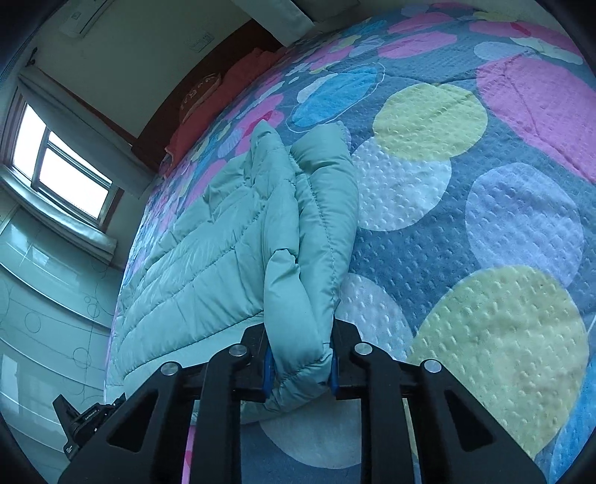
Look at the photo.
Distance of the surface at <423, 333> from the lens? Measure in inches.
Somewhere near 3.6 in.
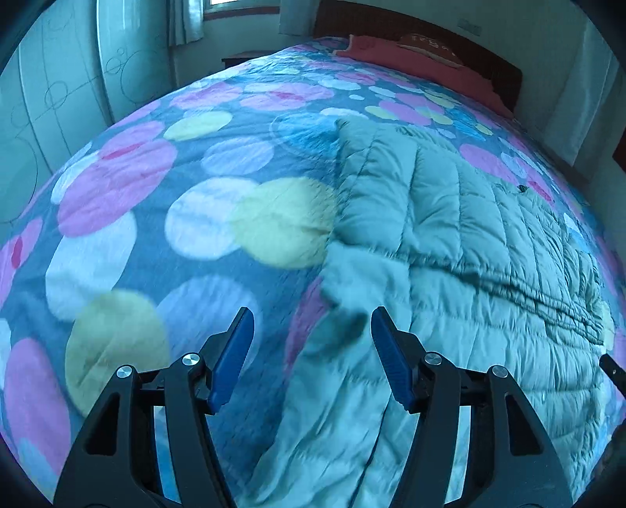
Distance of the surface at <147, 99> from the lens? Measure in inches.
Somewhere near 53.6 in.
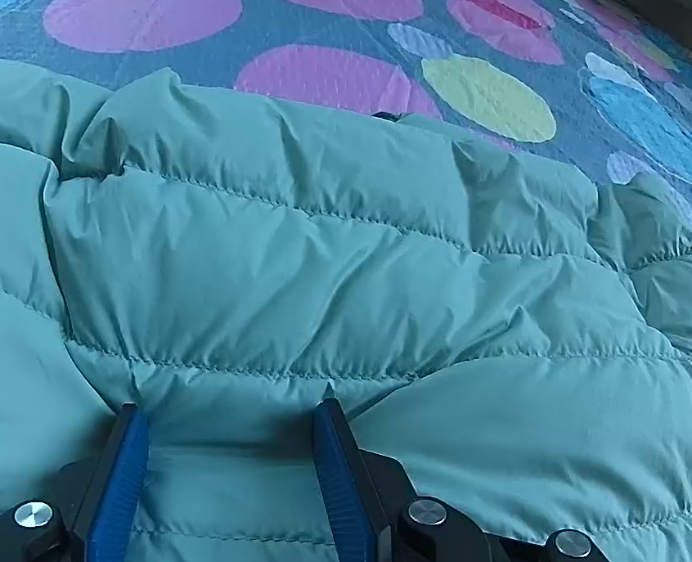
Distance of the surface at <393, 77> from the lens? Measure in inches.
Somewhere near 11.1 in.
